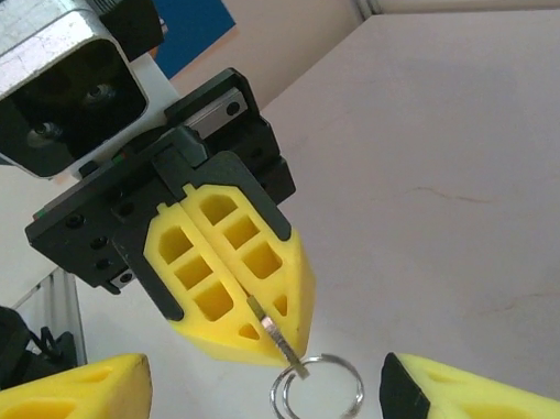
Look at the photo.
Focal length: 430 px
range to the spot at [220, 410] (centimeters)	37
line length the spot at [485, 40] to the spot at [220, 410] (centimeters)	53
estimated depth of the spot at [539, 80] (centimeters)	46
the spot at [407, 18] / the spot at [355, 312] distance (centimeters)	55
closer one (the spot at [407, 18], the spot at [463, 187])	spot at [463, 187]
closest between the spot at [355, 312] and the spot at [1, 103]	spot at [1, 103]
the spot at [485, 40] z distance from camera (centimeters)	56
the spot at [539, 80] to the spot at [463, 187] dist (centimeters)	16
